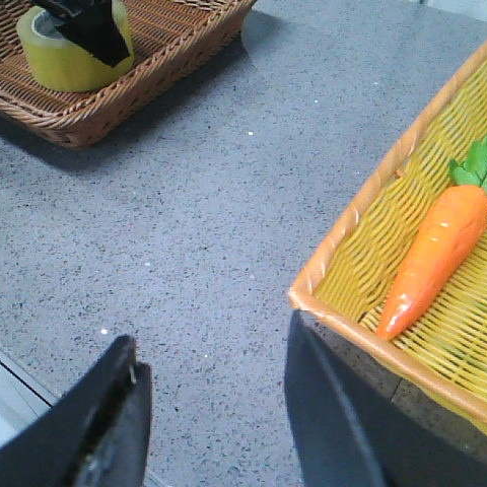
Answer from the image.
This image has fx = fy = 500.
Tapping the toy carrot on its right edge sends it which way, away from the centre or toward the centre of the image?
toward the centre

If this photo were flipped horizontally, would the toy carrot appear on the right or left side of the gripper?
left

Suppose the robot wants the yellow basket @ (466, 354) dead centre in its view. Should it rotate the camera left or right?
right

